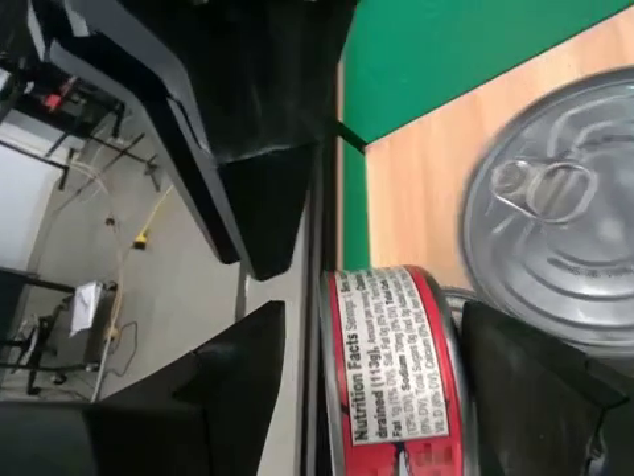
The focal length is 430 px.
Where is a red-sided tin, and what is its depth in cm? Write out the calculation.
Position in the image: (398, 401)
Endpoints: (326, 379), (461, 368)
Size in pixels = sqrt((461 - 326)**2 + (379 - 368)**2) = 135 px
Physical size ~ 3.1 cm
Distance from the camera = focal length * physical size / size in pixels = 430 * 3.1 / 135 = 9.9 cm
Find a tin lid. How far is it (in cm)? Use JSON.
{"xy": [609, 213], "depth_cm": 11.7}
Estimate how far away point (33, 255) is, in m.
3.499
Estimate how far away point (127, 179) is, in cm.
321.7
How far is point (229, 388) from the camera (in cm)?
6.2
